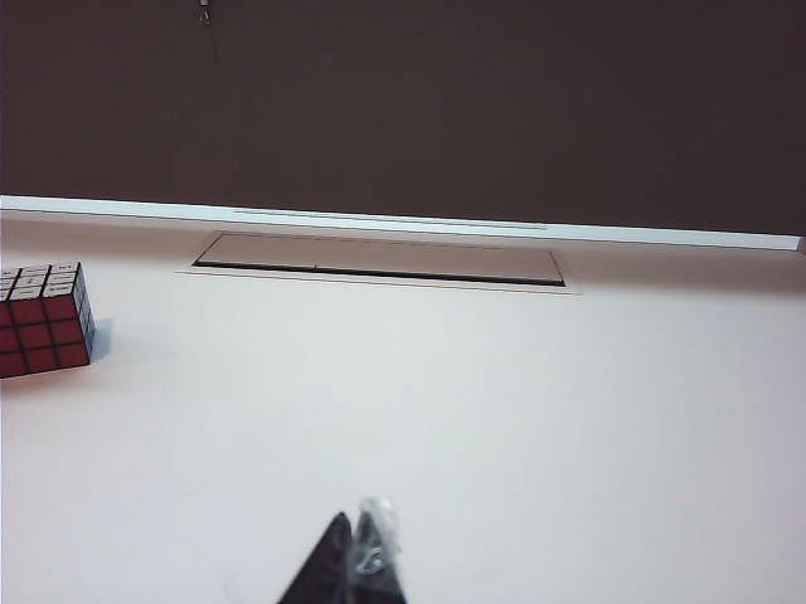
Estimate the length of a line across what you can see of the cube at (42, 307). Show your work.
Actual size ≈ 7.6 cm
Edge pixels: (38, 266), (49, 370)
Size in the image = √((49 - 38)² + (370 - 266)²) = 105 px
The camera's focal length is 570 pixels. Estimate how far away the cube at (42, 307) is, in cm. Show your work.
Depth = focal length × actual size / size in the image = 570 × 7.6 / 105 = 41.3 cm
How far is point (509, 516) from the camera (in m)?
0.303
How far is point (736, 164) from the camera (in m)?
0.622
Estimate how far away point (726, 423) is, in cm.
38.2
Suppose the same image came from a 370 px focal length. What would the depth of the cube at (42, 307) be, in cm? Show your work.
Depth = focal length × actual size / size in the image = 370 × 7.6 / 105 = 26.8 cm
